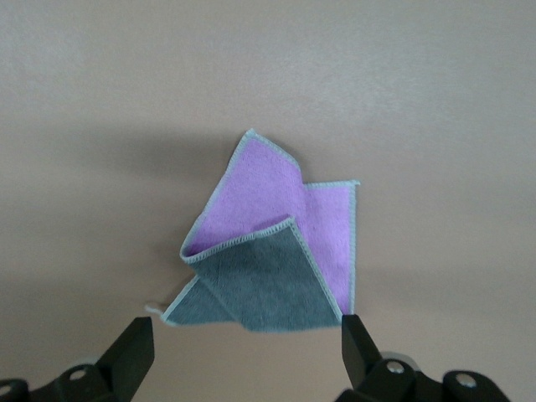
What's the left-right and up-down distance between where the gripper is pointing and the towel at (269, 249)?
Shift it 1.1 centimetres right and 1.0 centimetres up.

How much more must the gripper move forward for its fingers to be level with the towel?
Around 10.1 centimetres forward.

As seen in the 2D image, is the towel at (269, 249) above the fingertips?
Yes.

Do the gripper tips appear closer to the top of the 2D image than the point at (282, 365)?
Yes.

